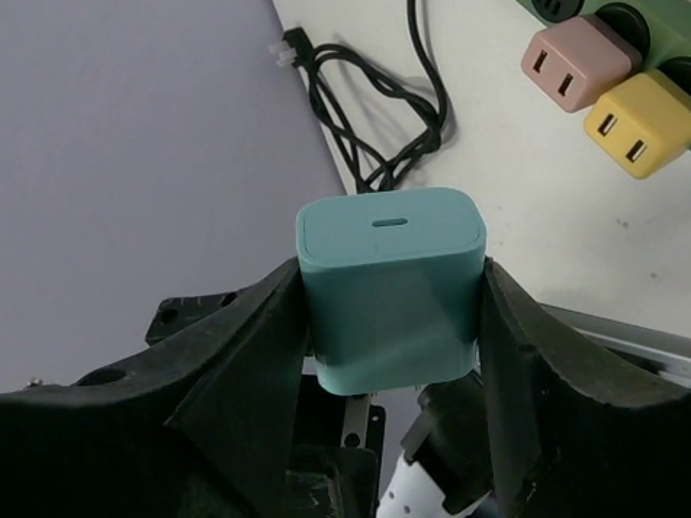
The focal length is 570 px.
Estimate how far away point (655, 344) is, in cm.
40.5
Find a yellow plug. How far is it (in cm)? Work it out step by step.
Location: (645, 121)
Edge pixels: (612, 156), (678, 86)
Apparent span = sqrt((678 - 612)^2 + (156 - 86)^2) = 96 px
Physical span: about 4.6 cm
Distance = focal length * physical span / apparent span = 570 * 4.6 / 96 = 27.3 cm
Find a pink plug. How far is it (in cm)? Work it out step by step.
Location: (578, 58)
Edge pixels: (545, 92), (610, 28)
Apparent span = sqrt((610 - 545)^2 + (92 - 28)^2) = 91 px
Physical span: about 4.7 cm
Distance = focal length * physical span / apparent span = 570 * 4.7 / 91 = 29.4 cm
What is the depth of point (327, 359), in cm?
13.6
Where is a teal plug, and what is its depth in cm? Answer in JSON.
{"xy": [391, 261], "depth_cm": 12.3}
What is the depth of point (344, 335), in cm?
13.2
